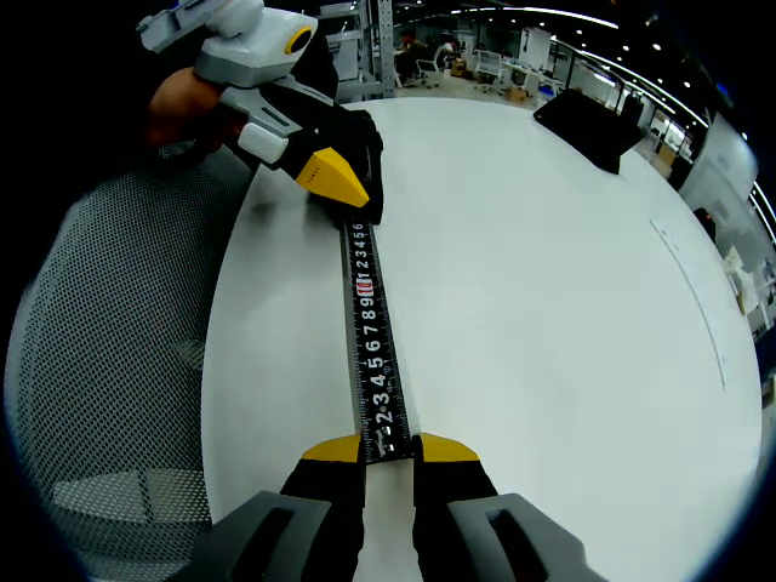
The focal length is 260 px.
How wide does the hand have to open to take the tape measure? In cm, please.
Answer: For the tape measure, the width is 2.3 cm.
